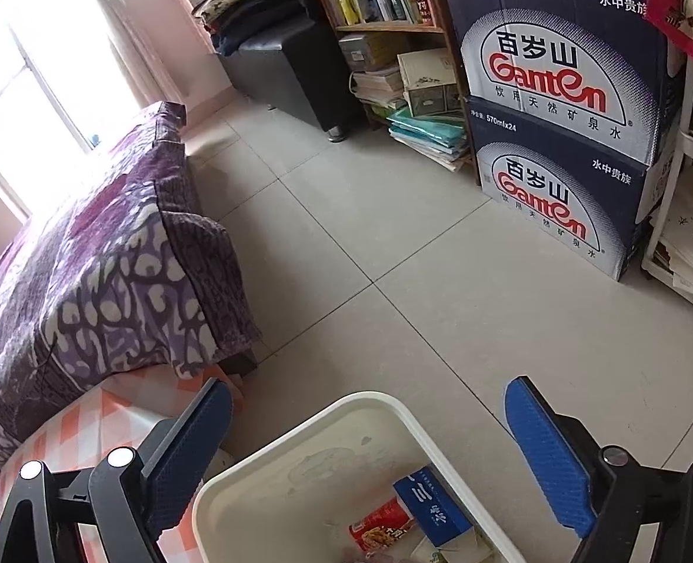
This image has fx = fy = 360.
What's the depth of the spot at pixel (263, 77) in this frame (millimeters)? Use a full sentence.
From the lens, the spot at pixel (263, 77) is about 1209 mm away.
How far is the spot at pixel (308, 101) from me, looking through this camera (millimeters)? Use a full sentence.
In camera coordinates, the spot at pixel (308, 101) has a depth of 966 mm.
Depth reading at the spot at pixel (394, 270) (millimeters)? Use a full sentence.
From the lens, the spot at pixel (394, 270) is about 697 mm away.
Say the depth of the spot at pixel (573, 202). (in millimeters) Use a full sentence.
The distance between the lens and the spot at pixel (573, 202) is 489 mm.
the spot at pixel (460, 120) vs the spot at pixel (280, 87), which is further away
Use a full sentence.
Of the spot at pixel (460, 120) and the spot at pixel (280, 87), the one with the larger depth is the spot at pixel (280, 87).
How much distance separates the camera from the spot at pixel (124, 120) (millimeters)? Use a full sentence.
The estimated depth of the spot at pixel (124, 120) from the camera is 1914 mm.
